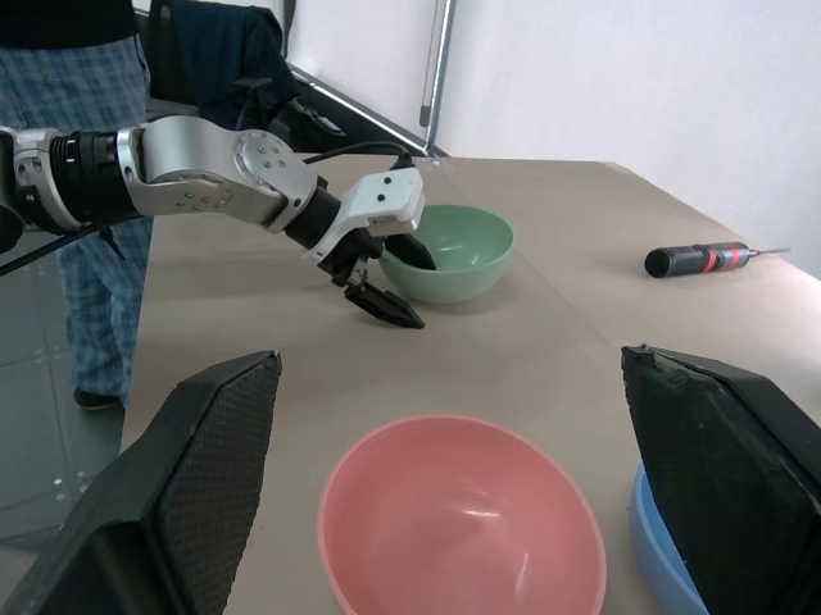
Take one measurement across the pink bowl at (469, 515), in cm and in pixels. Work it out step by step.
Physical span ≈ 13.7 cm
Endpoints: (320, 515), (593, 515)
Span in the image = 593 - 320 = 273 px
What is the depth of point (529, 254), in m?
0.574
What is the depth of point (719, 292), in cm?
55.9
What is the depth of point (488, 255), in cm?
50.7
